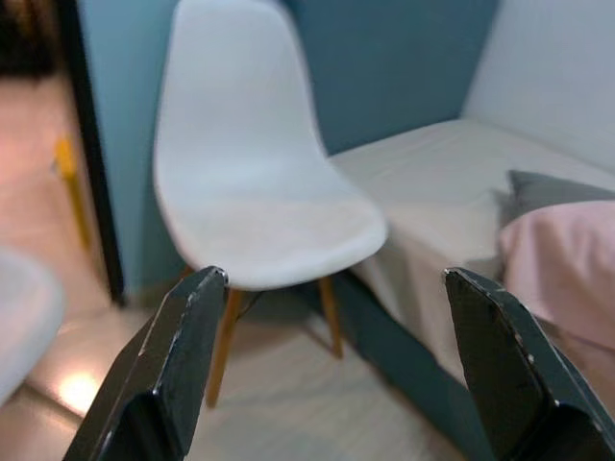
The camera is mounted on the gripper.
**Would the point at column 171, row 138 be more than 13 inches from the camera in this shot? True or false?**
true

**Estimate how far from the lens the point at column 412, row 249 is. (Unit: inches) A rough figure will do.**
33

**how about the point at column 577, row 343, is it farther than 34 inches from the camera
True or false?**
false

